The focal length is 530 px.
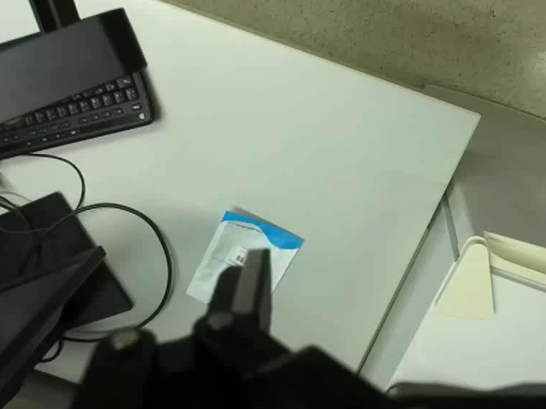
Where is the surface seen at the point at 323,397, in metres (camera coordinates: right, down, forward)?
(0.008, 0.032, 0.086)

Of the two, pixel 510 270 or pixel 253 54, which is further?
pixel 253 54

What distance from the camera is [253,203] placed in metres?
0.892

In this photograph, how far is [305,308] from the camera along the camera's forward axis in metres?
0.959

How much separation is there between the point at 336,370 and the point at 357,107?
2.361 ft

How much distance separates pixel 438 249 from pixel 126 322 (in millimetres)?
634

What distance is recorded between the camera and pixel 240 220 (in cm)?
91.1

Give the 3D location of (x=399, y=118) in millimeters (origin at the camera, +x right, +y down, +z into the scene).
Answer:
(187, -128, 774)

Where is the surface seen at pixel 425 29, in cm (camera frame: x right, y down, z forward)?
(40.4, -46.5, 138.7)

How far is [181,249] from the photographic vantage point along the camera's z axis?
96.5 cm

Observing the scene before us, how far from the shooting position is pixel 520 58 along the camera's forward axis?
53.42 inches

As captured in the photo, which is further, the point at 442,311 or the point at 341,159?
the point at 341,159

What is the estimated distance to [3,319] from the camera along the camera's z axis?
0.654 meters

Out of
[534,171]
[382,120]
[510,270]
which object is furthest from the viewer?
[534,171]

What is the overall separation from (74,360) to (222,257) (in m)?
0.454

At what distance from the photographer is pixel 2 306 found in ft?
2.323

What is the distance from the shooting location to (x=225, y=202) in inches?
35.55

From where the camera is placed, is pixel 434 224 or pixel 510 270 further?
pixel 434 224

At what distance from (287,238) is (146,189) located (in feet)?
0.835

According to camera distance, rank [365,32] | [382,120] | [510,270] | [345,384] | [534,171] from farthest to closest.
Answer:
[365,32] → [534,171] → [382,120] → [510,270] → [345,384]

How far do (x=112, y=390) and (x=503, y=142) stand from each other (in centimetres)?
112.2

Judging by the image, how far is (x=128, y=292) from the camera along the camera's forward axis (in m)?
1.036

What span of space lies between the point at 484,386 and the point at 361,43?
3.262 feet
